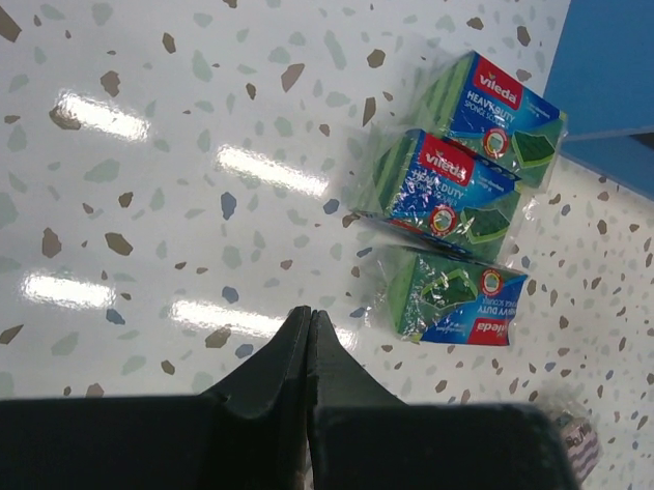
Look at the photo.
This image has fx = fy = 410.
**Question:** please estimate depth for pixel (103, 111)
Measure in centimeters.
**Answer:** 28.3 centimeters.

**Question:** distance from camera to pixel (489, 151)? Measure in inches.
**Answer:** 13.0 inches.

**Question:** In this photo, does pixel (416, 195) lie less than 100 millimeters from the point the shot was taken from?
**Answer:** Nope.

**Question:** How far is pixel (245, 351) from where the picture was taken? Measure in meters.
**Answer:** 0.344 meters.

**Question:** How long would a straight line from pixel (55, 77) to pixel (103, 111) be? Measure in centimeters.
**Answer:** 3.3 centimeters.

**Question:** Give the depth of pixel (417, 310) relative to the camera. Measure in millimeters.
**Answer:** 325 millimeters.

